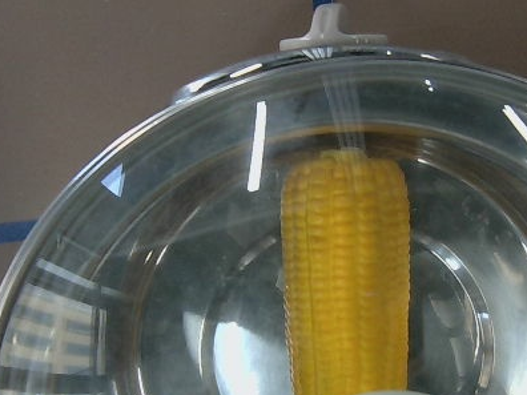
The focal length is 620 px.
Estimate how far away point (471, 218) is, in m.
0.266
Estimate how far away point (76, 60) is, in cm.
29.8
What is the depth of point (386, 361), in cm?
23.7
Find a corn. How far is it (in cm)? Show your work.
Pixel: (346, 205)
Edges: (285, 287), (409, 281)
Span in the image = √((409 − 285)² + (287 − 281)²) = 124 px
True span ≈ 4.8 cm
Distance = focal length × true span ÷ span in the image = 620 × 4.8 ÷ 124 = 24.0 cm
